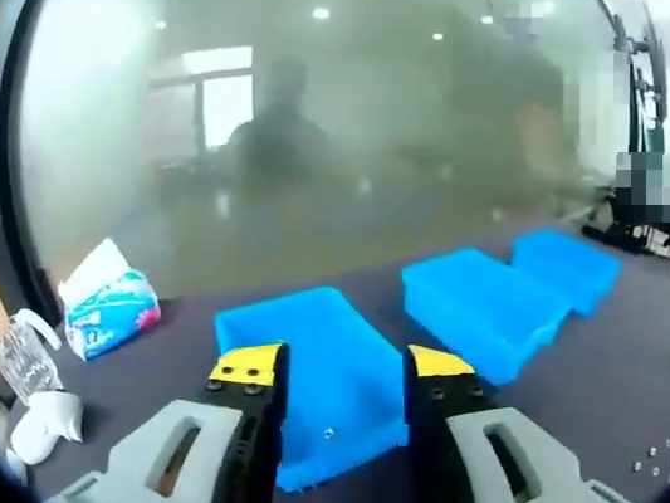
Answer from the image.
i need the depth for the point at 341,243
It's roughly 408 mm from the lens.
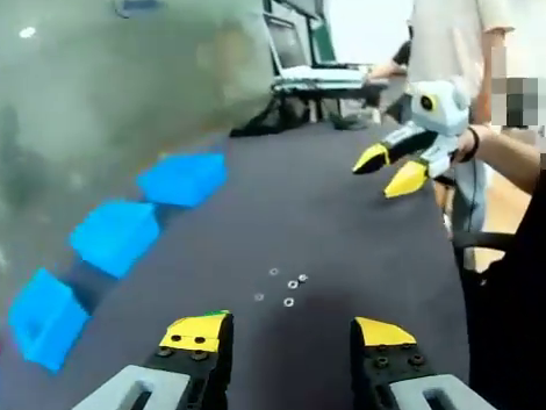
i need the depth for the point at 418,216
It's roughly 296 mm from the lens.
